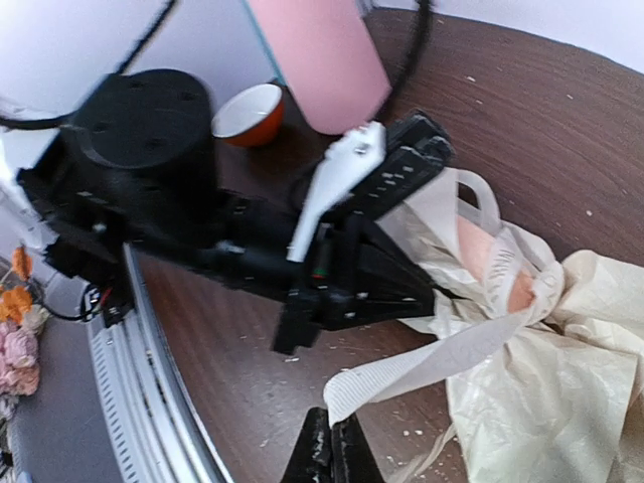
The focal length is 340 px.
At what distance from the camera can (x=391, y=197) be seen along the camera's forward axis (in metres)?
0.155

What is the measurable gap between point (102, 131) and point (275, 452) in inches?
10.94

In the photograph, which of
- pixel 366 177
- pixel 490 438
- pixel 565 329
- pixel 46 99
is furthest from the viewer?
pixel 46 99

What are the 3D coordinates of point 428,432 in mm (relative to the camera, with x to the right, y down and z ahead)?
(77, 146, 223)

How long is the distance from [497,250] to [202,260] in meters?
0.173

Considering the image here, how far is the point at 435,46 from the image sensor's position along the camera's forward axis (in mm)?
477

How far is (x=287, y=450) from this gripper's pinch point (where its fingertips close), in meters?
0.213

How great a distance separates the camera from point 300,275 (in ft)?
0.545

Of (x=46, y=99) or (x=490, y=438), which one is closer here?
(x=490, y=438)

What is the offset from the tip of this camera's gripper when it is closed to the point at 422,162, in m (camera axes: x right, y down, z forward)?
(0.039, -0.087, 0.047)

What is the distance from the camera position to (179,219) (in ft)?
0.488

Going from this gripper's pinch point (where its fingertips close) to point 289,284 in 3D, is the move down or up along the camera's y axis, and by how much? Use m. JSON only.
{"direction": "up", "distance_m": 0.030}

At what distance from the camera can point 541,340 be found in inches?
6.88

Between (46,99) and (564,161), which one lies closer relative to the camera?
(564,161)

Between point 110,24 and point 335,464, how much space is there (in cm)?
68.6

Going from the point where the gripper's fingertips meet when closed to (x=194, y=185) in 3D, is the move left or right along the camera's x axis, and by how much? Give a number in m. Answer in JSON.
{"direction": "left", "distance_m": 0.058}

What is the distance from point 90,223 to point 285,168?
11.81 inches

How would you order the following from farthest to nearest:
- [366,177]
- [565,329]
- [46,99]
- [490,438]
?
[46,99] > [565,329] > [490,438] > [366,177]

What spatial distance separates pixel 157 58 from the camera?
526 millimetres

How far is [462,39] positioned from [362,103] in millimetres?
249

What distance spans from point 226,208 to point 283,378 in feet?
0.599

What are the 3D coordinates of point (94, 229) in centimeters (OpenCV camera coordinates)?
(-14.0, -0.6, 17.3)

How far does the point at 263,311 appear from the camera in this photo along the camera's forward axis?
0.344 metres

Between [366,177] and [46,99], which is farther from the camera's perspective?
[46,99]

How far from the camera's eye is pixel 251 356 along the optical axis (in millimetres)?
320

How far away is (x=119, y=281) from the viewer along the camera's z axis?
461 millimetres

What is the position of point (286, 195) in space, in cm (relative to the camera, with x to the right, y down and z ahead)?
(-5.0, -5.4, 41.9)
